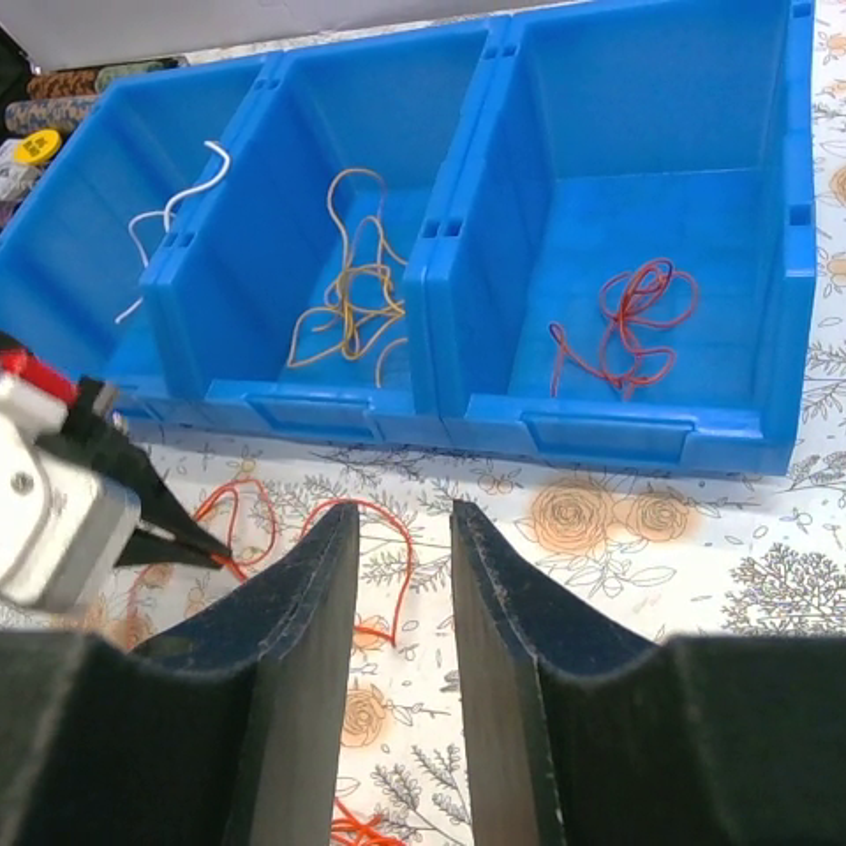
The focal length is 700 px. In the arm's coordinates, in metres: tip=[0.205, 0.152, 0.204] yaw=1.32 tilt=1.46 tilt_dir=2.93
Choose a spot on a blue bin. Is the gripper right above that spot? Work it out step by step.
Blue bin: at (645, 133)
Going straight down, the gripper lands at: (543, 706)
Gap right in the picture ≈ 0.100 m
Gap up in the picture ≈ 0.317 m
Picture right, in the arm's axes = (cos(yaw), sin(yaw)) = (cos(1.32), sin(1.32)) = (0.248, 0.969)
Picture up, in the arm's axes = (-sin(yaw), cos(yaw)) = (-0.969, 0.248)
Move = gap right · picture right + gap up · picture up = 0.100 · (0.248, 0.969) + 0.317 · (-0.969, 0.248) = (-0.282, 0.176) m
New position = tip + move = (0.205, 0.152) + (-0.282, 0.176) = (-0.077, 0.328) m
Length of the move = √((-0.282)² + 0.176²) = 0.332 m
Lined up (within 0.02 m)? 0.332 ≥ 0.02, so no
